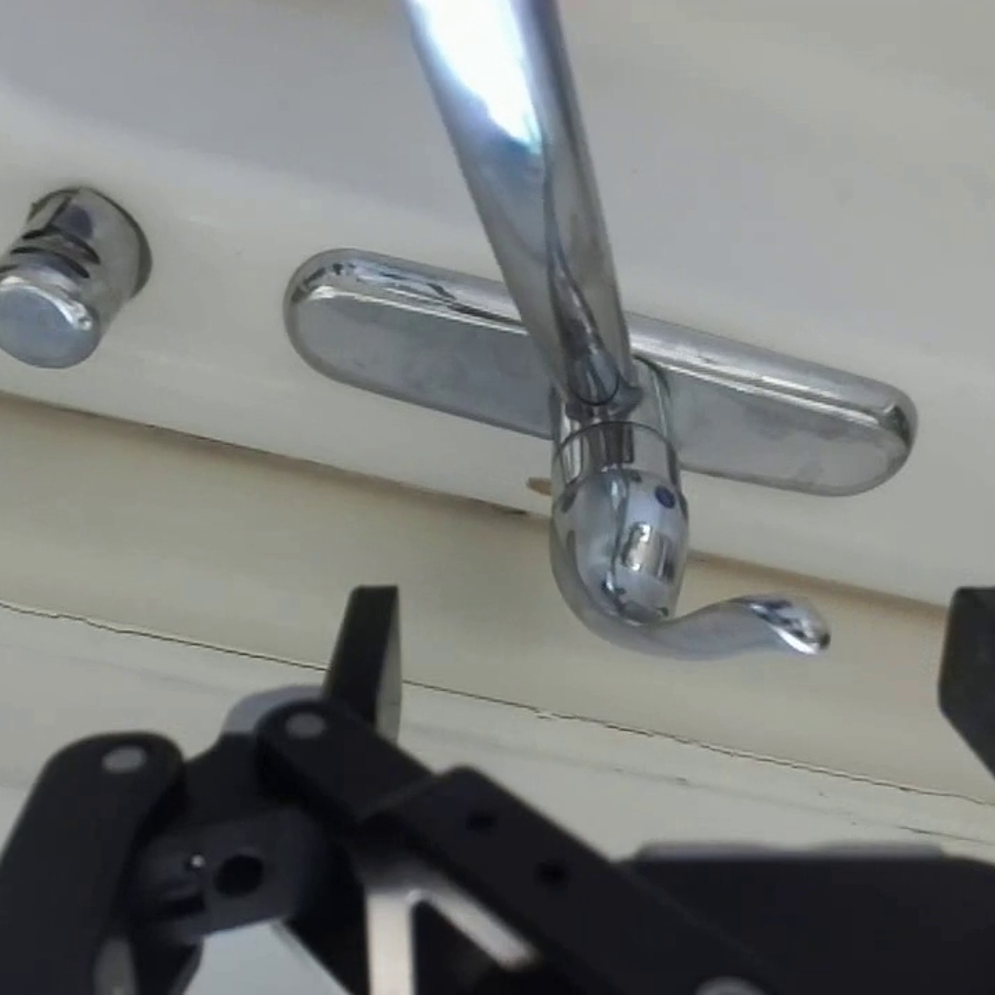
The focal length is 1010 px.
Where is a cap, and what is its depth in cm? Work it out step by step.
Pixel: (64, 283)
Edge pixels: (7, 353), (118, 205)
Size in the image = √((118 - 7)² + (353 - 205)²) = 185 px
Real size ≈ 6.8 cm
Distance = focal length × real size / size in the image = 1010 × 6.8 / 185 = 37.1 cm
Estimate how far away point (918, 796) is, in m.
0.463
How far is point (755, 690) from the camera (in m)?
0.467
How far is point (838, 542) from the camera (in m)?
0.473
